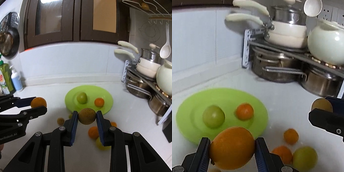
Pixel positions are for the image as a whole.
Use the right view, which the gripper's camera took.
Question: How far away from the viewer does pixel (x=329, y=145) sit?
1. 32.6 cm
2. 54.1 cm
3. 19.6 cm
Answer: 1.

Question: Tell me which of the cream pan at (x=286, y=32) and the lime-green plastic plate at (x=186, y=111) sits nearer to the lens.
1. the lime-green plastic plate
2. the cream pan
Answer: 1.

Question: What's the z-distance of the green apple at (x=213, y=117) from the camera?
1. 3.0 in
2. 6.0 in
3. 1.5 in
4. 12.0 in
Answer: 4.

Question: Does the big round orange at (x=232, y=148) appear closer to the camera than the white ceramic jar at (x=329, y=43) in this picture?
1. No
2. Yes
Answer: 2.

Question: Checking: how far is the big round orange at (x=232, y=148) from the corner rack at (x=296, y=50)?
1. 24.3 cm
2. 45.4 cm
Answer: 2.

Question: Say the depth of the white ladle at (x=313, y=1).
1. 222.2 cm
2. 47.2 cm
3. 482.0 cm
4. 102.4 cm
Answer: 2.

